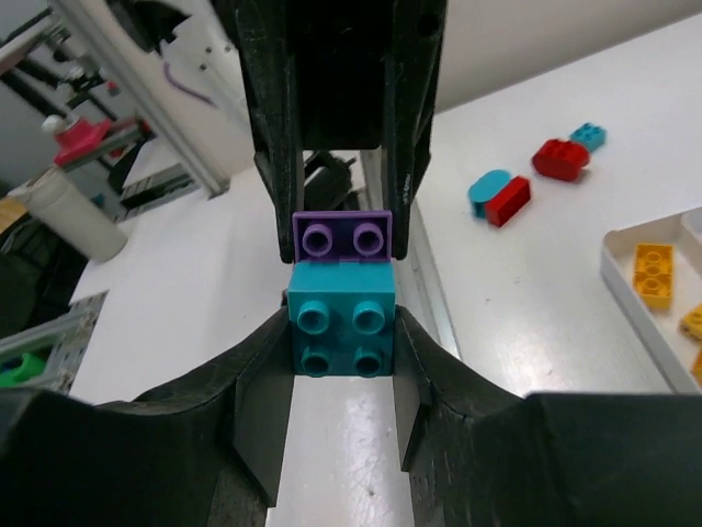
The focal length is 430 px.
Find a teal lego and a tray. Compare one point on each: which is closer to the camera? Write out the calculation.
Teal lego: pixel (340, 301), depth ≈ 12.7 cm
Tray: pixel (674, 351), depth ≈ 34.1 cm
Depths: 12.7 < 34.1
Closer: teal lego
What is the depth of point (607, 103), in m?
0.614
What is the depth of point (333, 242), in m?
0.141
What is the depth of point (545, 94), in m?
0.681
